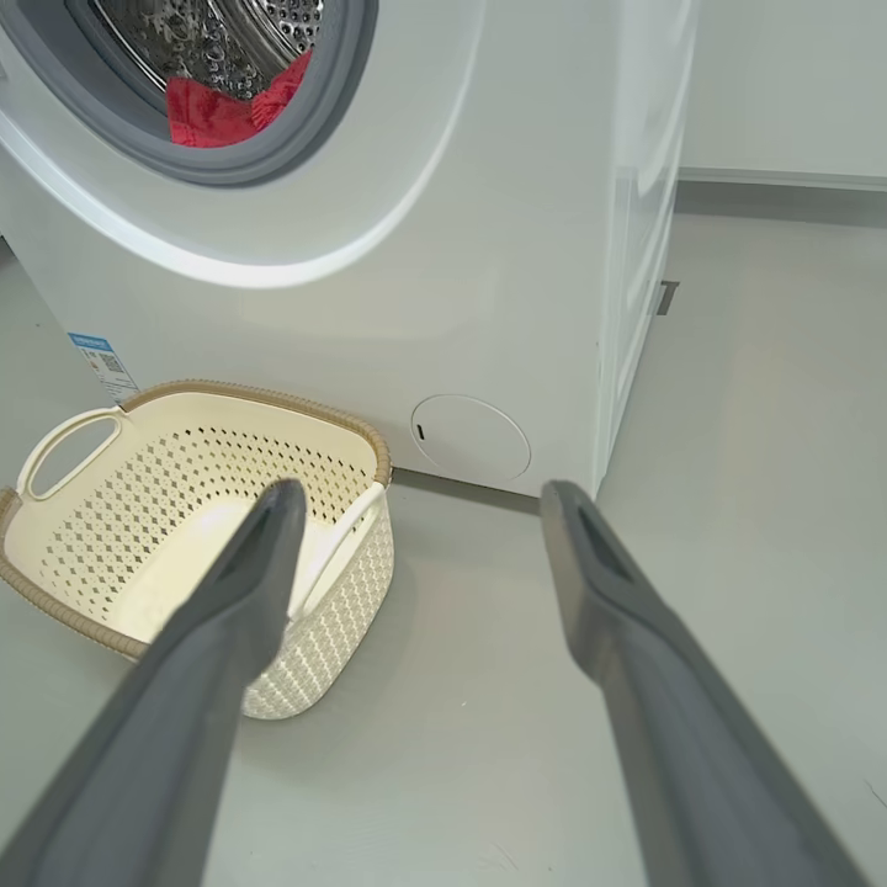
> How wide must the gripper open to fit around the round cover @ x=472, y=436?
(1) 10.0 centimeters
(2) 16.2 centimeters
1
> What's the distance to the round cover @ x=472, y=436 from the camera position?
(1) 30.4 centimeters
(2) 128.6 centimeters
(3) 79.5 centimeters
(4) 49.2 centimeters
4
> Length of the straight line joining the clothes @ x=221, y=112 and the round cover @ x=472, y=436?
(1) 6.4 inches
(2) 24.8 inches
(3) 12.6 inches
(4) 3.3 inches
3
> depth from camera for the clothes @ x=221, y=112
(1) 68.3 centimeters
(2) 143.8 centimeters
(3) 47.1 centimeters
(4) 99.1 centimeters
3
